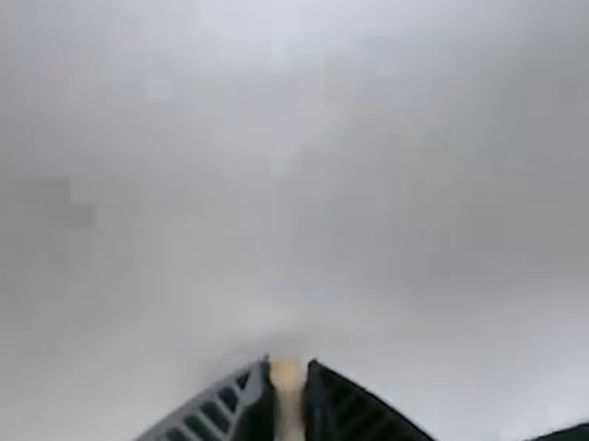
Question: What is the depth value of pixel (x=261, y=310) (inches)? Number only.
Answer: 5.4

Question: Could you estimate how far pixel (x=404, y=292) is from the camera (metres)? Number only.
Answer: 0.140

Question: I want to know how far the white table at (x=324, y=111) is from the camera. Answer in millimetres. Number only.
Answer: 111

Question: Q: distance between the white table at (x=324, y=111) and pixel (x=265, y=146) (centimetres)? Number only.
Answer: 1.1

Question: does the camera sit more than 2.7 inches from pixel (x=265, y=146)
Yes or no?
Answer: yes

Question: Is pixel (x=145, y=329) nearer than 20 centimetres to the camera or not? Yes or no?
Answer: yes

